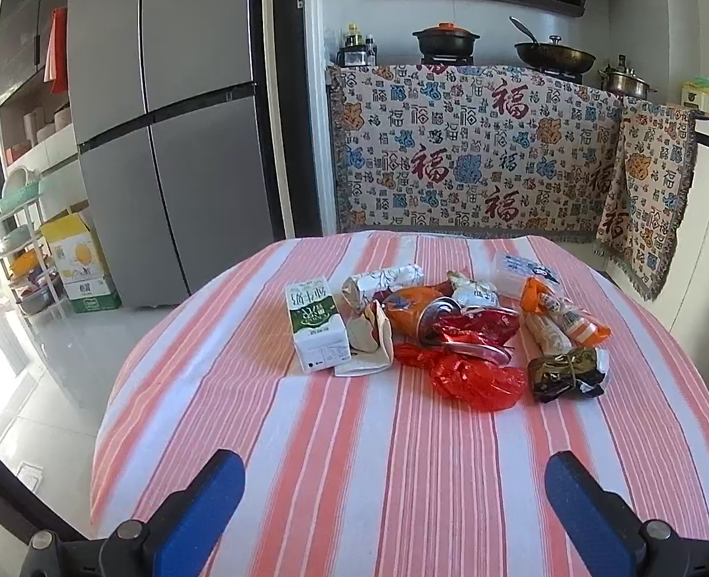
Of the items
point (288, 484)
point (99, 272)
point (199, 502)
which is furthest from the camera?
point (99, 272)

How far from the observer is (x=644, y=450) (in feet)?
0.678

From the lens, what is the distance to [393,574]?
167 mm

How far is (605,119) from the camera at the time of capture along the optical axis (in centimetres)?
87.5

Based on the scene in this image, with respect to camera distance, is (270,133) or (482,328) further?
(270,133)

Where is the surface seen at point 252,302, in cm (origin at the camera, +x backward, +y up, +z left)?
(-45.0, -1.5, 13.0)

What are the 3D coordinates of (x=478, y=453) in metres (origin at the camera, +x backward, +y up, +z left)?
(-0.238, -0.121, -0.091)

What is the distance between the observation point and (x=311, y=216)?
112.9 cm

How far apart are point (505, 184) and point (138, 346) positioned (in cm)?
107.1

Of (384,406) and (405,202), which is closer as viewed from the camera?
(384,406)

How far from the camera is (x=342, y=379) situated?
0.317 metres

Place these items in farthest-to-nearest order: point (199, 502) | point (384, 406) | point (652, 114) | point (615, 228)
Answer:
point (615, 228)
point (652, 114)
point (384, 406)
point (199, 502)

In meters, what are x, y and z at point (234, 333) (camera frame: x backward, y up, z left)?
(-0.395, -0.048, 0.136)

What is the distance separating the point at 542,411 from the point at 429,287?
7.04 inches

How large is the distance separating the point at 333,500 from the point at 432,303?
19.2 cm

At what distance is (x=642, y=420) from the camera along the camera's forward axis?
0.764ft

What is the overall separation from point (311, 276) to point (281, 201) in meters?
0.703

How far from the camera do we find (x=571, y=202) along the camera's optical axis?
3.437 ft

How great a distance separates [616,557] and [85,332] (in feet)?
6.227

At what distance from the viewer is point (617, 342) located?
0.325m

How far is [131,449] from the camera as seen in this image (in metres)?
0.253

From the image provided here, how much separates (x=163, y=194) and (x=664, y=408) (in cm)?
139.4

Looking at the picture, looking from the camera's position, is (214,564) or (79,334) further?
(79,334)
